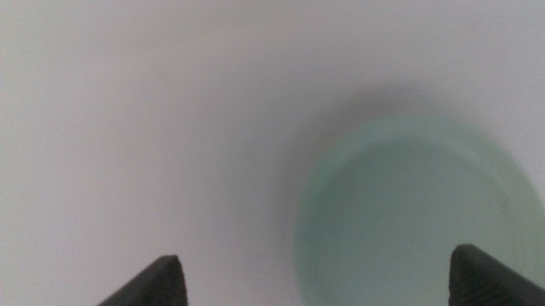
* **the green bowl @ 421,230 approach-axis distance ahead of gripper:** 0.19 metres.
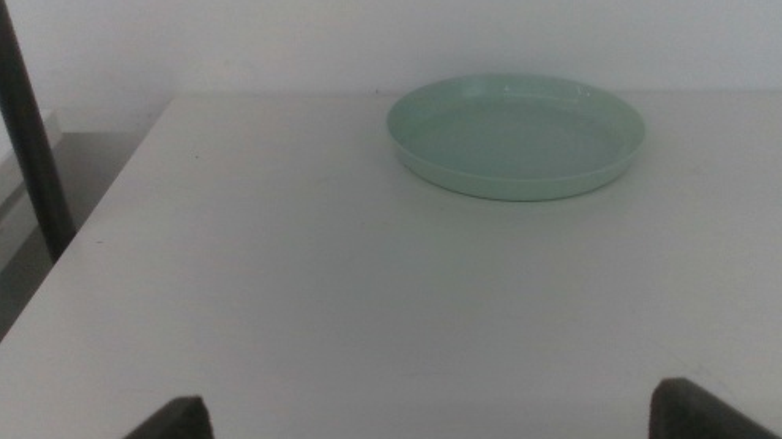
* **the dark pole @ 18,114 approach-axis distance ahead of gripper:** 0.30 metres.
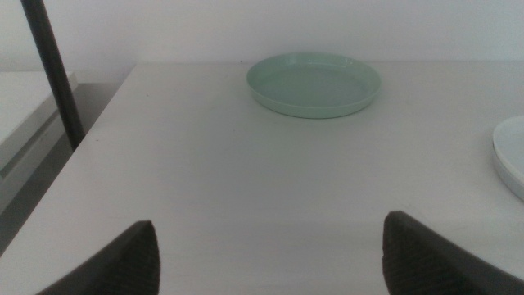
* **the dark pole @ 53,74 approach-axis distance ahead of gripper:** 0.30 metres.
